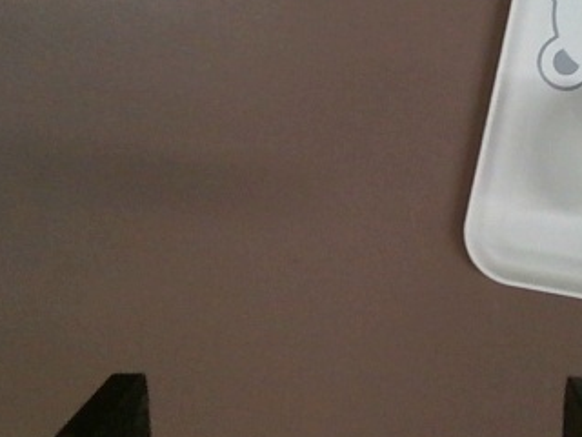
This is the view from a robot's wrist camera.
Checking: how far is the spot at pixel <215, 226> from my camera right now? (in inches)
17.3 inches.
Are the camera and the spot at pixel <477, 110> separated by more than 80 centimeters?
Nope.
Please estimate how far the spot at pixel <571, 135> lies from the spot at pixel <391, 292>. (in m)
0.142 meters.
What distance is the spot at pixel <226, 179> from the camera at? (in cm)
43.1 centimeters.
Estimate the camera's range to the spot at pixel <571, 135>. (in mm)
383 millimeters.
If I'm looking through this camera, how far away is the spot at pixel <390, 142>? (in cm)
40.7 centimeters.
